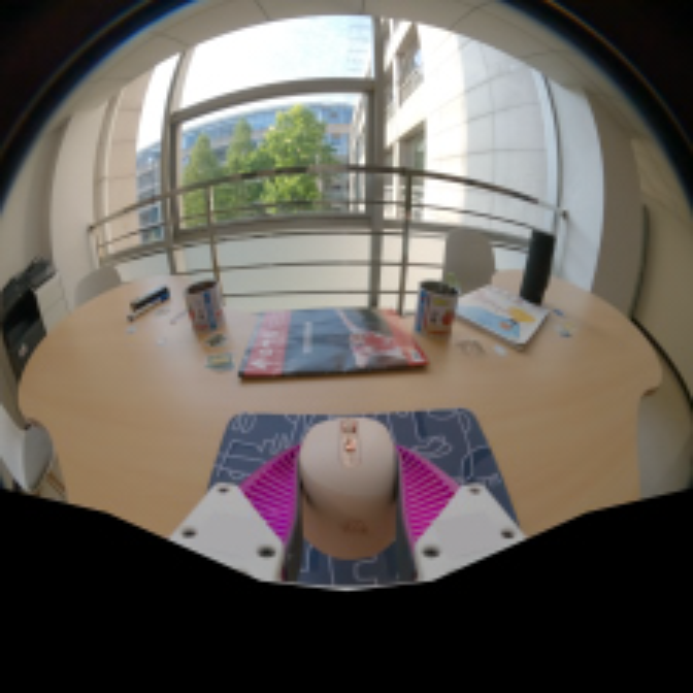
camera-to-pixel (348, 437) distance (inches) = 5.0
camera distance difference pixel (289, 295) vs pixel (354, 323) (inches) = 53.6
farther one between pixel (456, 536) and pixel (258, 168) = pixel (258, 168)
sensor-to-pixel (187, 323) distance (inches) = 20.5
